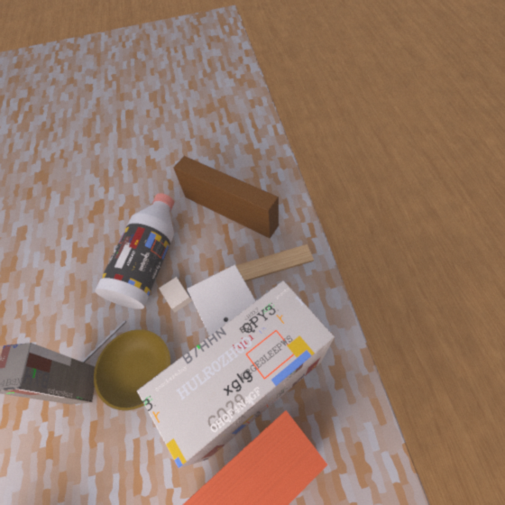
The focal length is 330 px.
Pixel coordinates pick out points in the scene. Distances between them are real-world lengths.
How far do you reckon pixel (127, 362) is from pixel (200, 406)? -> 0.18 metres
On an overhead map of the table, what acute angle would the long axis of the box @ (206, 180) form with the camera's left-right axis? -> 32°
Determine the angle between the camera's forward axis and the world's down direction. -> 29°
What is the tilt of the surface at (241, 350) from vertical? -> 90°
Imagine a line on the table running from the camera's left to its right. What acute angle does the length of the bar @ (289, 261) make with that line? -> 16°
